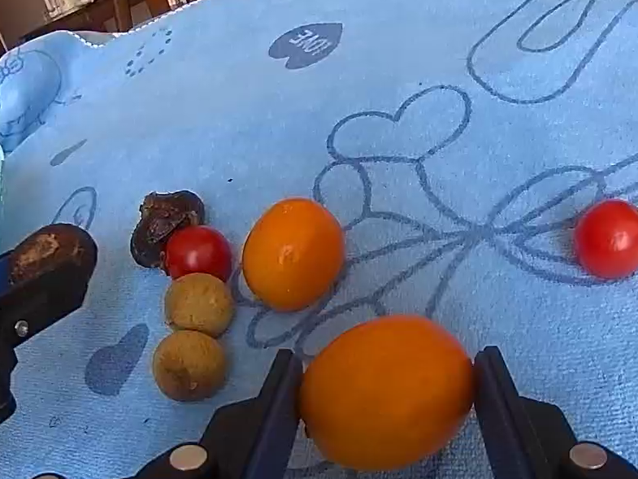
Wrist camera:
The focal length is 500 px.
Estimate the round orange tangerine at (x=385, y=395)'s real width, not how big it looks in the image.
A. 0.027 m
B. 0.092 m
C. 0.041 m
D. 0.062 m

C. 0.041 m

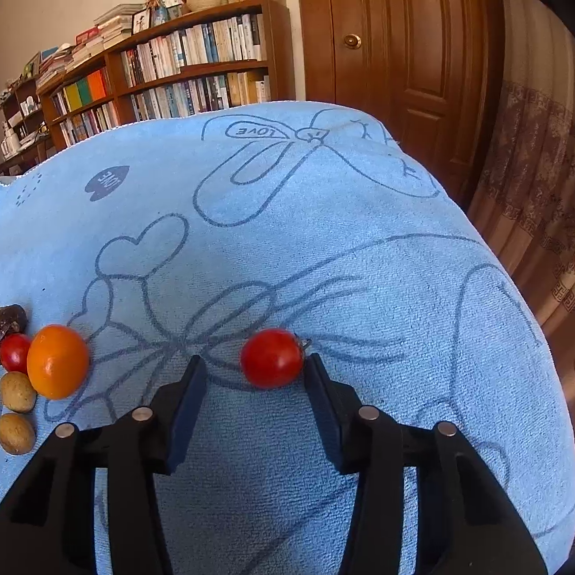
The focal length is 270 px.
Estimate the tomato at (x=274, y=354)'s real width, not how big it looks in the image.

0.027 m

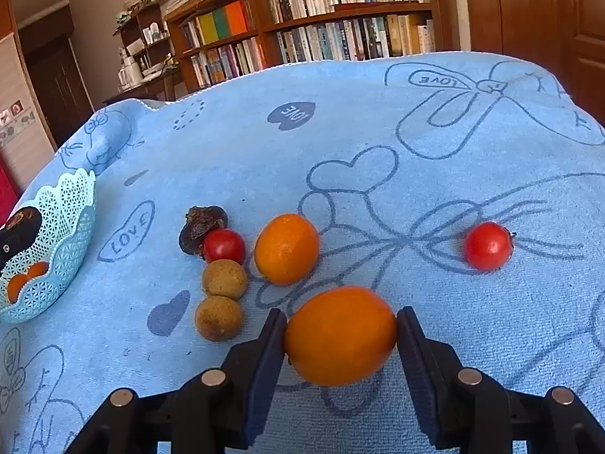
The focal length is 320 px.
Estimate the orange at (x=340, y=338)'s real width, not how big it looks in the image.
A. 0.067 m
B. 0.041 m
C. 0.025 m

B. 0.041 m

